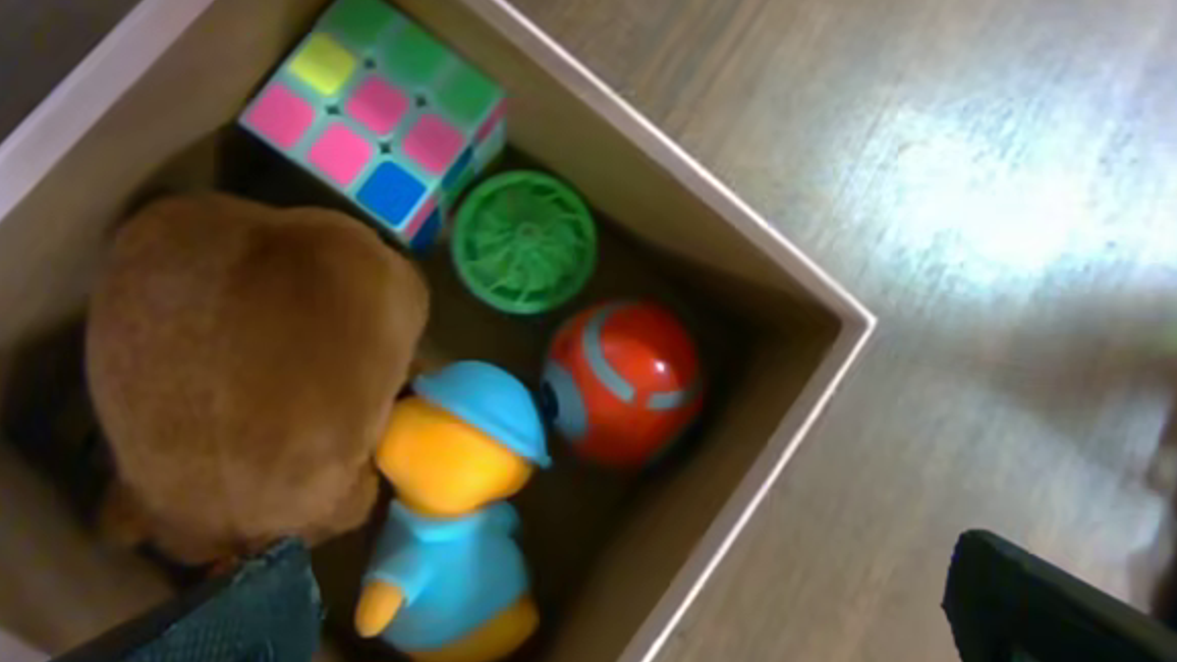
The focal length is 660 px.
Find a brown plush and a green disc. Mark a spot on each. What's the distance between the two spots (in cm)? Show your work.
Brown plush: pixel (243, 365), depth ≈ 17.6 cm
Green disc: pixel (524, 241), depth ≈ 23.8 cm
Gap across the image ≈ 7.7 cm
Depth gap = 23.8 − 17.6 = 6.2 cm
Total distance = √(gap across the image² + depth gap²) = √(7.7² + 6.2²) = 9.9 cm
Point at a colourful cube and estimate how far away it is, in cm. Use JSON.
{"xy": [373, 106], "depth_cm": 20.3}
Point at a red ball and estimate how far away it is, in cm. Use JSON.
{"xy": [622, 381], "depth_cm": 22.9}
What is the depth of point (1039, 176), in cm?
31.8
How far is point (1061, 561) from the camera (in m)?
0.313
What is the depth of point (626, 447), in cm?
24.0
